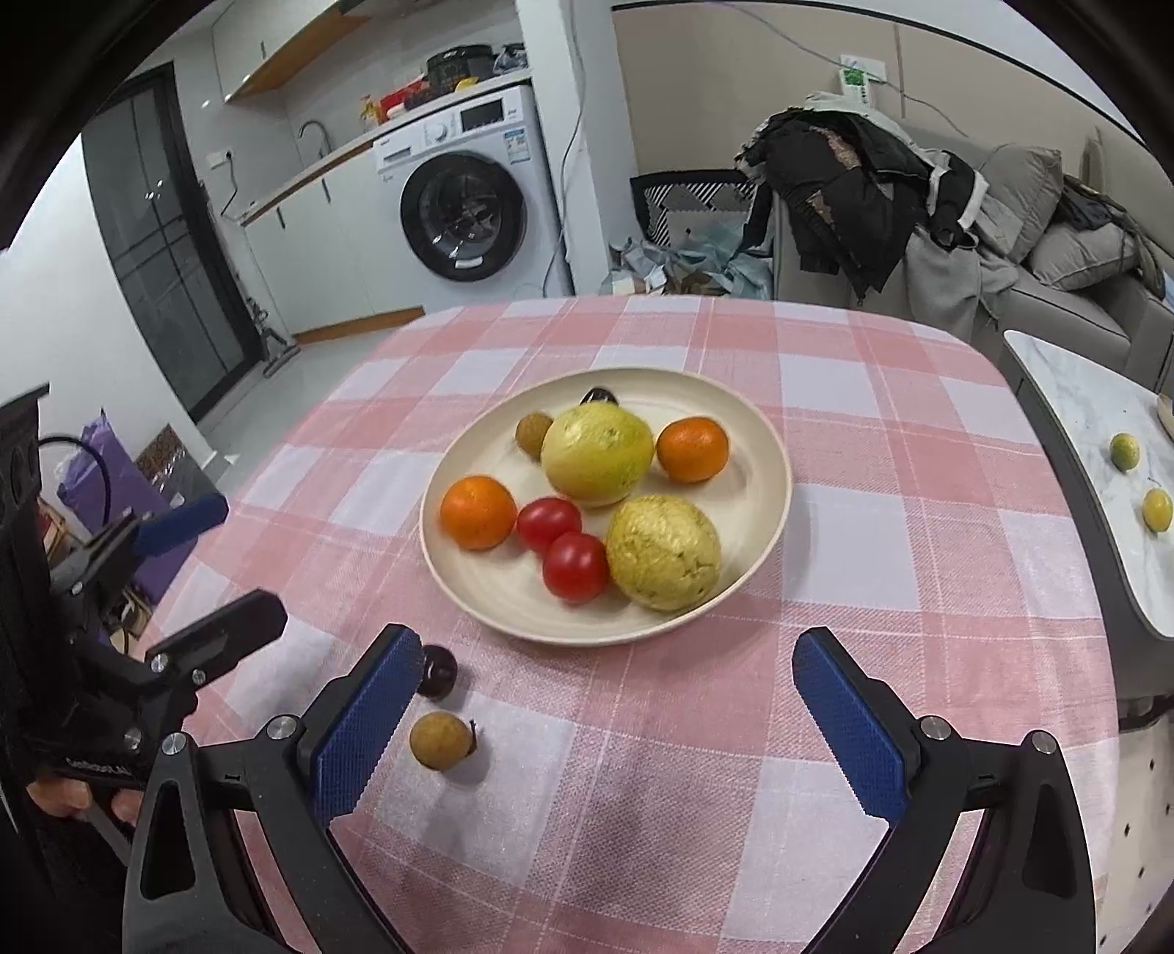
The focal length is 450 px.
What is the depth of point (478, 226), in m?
1.373
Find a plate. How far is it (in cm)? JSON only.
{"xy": [499, 588], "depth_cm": 21.9}
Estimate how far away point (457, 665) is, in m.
0.197
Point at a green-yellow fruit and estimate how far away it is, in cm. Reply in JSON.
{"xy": [662, 544], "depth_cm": 17.0}
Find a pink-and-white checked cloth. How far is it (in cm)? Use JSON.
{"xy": [654, 793], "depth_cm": 14.8}
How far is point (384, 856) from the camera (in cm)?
13.4
